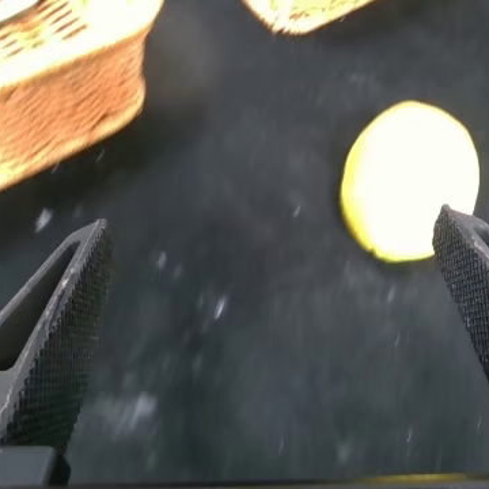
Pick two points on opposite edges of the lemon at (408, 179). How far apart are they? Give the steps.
Actual size ~ 7.8 cm
Opposite edges: (354, 238), (461, 124)
Apparent size = sqrt((461 - 354)**2 + (238 - 124)**2) = 156 px
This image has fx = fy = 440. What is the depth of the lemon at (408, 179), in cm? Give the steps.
Distance = focal length * actual size / apparent size = 440 * 7.8 / 156 = 22.0 cm
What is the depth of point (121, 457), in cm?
17.3
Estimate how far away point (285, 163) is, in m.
0.24
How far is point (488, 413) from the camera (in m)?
0.22
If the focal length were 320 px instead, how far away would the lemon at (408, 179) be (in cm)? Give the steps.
Distance = focal length * actual size / apparent size = 320 * 7.8 / 156 = 16.0 cm
